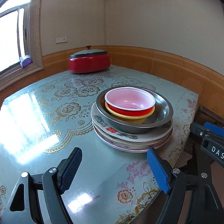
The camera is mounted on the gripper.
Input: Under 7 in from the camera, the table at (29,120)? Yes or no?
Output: no
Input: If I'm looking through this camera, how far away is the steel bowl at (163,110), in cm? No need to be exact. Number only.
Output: 24
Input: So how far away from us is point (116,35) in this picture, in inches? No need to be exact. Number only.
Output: 55
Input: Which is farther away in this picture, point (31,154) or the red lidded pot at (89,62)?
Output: red lidded pot at (89,62)
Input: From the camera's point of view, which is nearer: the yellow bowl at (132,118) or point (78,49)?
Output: yellow bowl at (132,118)
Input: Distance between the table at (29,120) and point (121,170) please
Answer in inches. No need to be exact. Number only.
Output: 14
